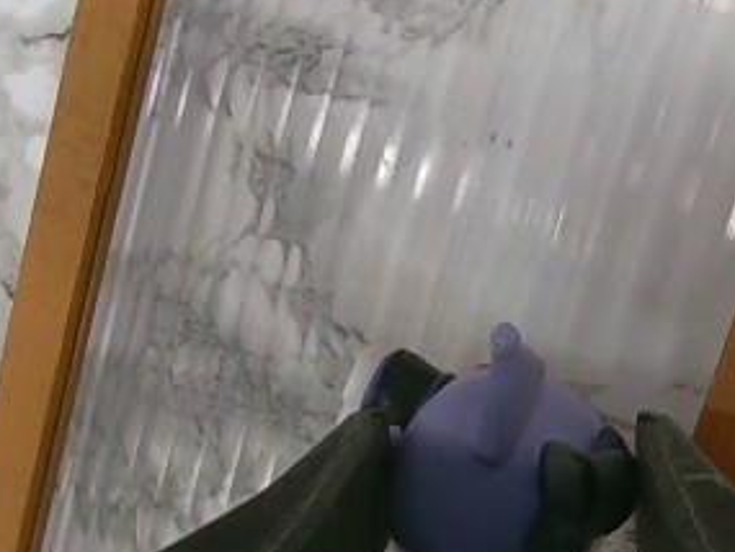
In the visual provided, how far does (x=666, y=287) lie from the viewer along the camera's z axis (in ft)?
0.579

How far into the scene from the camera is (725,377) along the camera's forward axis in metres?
0.145

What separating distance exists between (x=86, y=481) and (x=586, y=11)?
168 mm

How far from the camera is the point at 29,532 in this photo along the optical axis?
0.260m

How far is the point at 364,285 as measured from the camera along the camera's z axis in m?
0.220

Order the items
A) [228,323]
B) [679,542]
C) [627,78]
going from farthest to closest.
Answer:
[228,323] → [627,78] → [679,542]

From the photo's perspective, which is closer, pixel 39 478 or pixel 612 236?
pixel 612 236

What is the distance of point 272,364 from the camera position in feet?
0.774

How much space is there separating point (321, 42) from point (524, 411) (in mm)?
117

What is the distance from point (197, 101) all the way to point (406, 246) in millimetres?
68

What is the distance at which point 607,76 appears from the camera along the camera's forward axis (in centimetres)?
18.5

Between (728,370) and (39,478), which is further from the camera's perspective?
(39,478)

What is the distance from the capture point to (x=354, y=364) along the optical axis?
0.221 meters

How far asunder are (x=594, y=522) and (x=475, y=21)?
0.110m

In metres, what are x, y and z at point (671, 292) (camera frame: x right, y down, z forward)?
(0.055, 0.003, 0.176)

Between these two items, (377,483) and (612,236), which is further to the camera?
(612,236)

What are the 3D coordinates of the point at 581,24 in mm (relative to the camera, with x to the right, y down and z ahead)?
(40, -48, 188)

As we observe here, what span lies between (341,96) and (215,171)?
38 millimetres

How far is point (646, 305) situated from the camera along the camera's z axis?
0.179 m

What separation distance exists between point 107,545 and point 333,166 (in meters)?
0.113

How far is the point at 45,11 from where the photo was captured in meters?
0.294

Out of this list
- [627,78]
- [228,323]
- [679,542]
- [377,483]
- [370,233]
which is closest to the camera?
[679,542]

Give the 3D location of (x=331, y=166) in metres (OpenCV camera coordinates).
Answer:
(-0.007, -0.024, 0.226)
